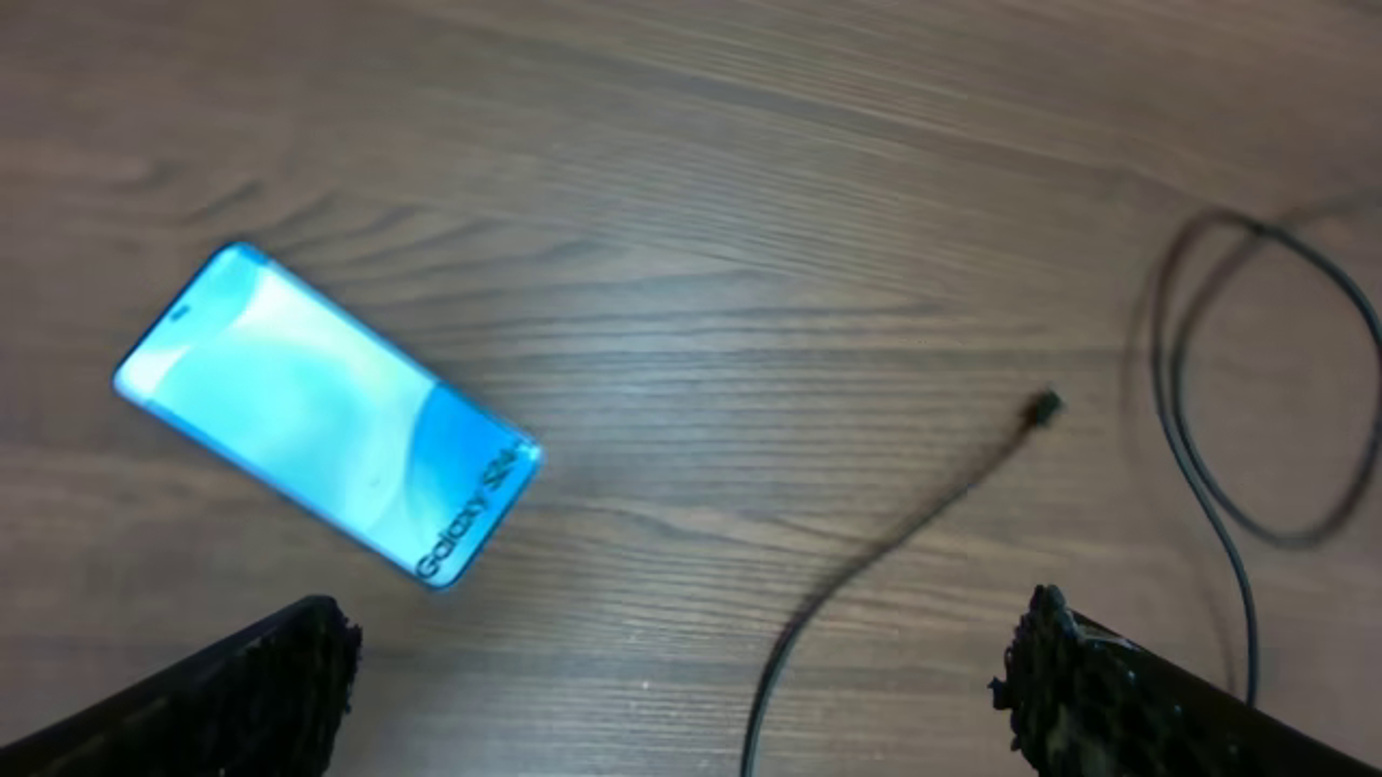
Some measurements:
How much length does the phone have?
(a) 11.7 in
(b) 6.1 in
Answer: (b)
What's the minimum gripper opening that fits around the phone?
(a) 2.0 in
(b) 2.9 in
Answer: (b)
